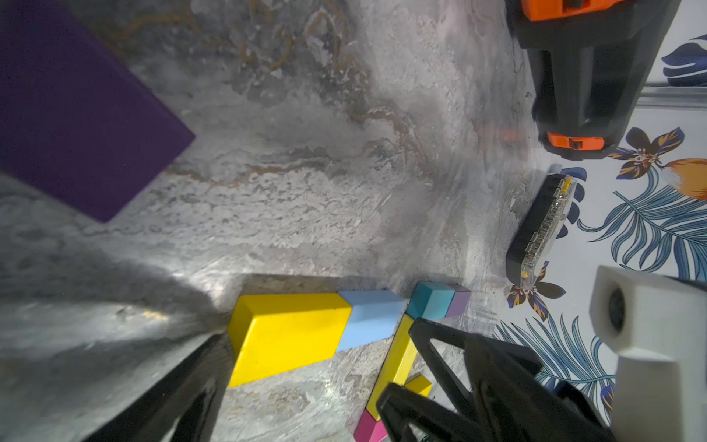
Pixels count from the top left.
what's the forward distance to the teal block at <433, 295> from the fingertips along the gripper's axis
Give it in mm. About 98 millimeters.
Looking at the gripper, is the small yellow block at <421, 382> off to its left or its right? Right.
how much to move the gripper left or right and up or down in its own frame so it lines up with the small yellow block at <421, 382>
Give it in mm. Right by 87 millimeters, down by 216 millimeters.
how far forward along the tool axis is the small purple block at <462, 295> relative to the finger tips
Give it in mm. About 145 millimeters.
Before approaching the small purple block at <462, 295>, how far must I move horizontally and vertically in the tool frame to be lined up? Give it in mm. Right by 129 millimeters, down by 118 millimeters.
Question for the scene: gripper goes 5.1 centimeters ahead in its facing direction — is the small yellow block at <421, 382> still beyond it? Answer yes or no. Yes.
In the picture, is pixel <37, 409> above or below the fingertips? Below.
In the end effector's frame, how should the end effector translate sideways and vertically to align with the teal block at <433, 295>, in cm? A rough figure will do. Right by 7 centimeters, down by 7 centimeters.
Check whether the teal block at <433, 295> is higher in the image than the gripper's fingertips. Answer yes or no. Yes.
